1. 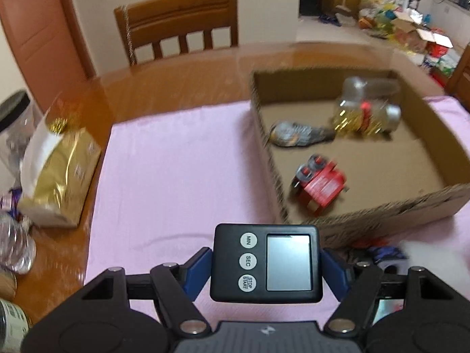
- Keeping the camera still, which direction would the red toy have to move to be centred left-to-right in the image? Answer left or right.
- Left.
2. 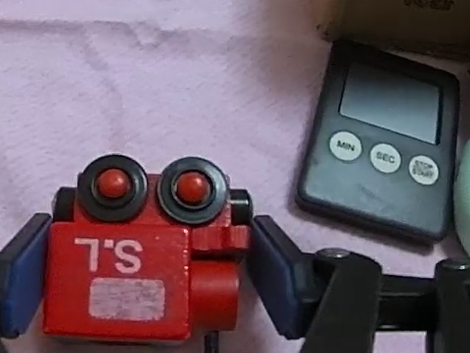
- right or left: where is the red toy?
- Left.
